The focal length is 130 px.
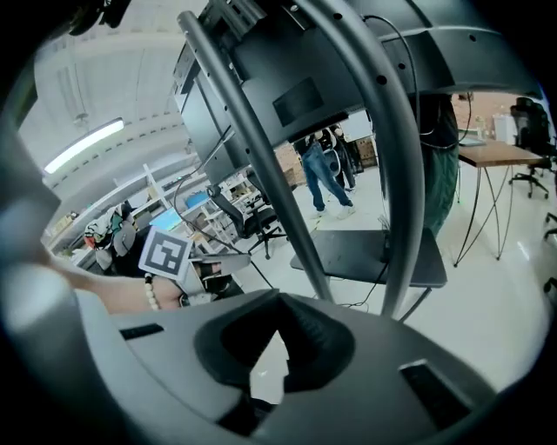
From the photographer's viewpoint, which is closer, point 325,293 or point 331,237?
point 325,293

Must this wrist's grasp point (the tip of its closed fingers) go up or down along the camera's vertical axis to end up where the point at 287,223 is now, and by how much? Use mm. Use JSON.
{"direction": "up", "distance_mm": 46}

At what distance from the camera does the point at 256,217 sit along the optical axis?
4.907ft

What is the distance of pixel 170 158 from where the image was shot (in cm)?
220.0

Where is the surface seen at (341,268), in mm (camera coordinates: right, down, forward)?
(190, 143, 356)

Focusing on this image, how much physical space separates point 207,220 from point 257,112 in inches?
86.89

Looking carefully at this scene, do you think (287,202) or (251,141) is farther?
(287,202)

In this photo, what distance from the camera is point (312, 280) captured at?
33.4 centimetres

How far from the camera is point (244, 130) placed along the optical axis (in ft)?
0.64

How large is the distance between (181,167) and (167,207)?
0.98m

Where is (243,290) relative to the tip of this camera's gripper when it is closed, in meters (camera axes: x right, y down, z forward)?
(-0.380, 0.732, 1.221)

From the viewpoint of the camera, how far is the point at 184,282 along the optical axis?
0.16 m

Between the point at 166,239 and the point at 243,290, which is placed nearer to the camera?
the point at 166,239

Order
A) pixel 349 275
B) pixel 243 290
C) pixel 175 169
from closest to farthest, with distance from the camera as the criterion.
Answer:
pixel 349 275
pixel 243 290
pixel 175 169

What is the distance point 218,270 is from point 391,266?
30.7cm

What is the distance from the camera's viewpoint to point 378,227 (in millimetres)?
1232

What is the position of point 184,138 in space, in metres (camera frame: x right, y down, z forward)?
(-2.068, -1.820, 2.263)

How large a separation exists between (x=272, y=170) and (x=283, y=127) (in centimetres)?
11.2

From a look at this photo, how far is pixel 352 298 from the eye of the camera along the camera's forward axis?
0.76m

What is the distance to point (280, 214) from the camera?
260mm

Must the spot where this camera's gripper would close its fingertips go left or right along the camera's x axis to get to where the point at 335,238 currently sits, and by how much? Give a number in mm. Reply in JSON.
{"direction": "right", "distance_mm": 235}

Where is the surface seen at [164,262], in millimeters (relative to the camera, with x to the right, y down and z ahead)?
(-161, 60, 148)

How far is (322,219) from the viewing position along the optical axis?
1921 mm

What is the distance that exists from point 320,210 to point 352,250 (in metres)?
1.84

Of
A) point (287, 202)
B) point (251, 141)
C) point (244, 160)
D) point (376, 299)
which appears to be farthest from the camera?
point (376, 299)

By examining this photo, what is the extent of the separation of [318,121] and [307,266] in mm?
318

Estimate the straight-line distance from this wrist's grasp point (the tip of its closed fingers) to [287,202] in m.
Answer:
0.17
